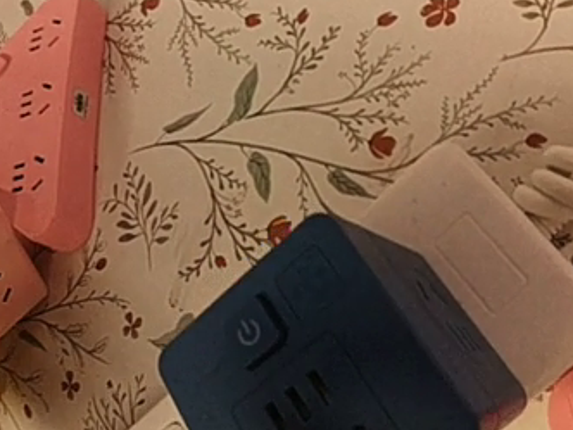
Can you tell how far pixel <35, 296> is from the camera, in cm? about 29.2 cm
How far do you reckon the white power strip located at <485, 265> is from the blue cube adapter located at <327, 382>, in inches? about 2.7 in
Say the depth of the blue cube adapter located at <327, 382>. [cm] about 11.5 cm
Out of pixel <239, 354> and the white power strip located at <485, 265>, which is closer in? pixel <239, 354>
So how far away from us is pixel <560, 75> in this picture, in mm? about 189 mm
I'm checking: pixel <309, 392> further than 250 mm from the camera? no
